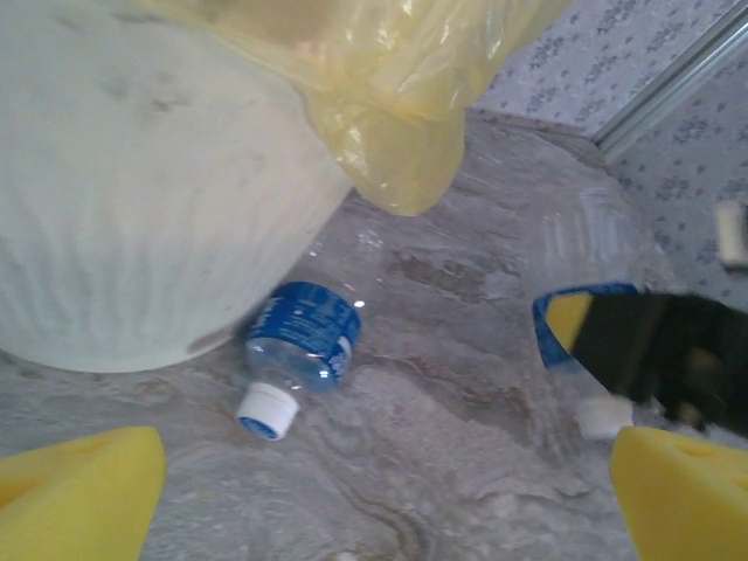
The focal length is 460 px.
Which way, up or down in the wrist camera picture, should the jaws move so they point straight at the yellowish bag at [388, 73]? up
How far laterally do the gripper fingers have to travel to be aligned with the blue-labelled bottle at [299, 344] in cm? left: 5 cm
How much does the wrist need to advance for the fingertips to be even with the yellowish bag in cm? 5 cm
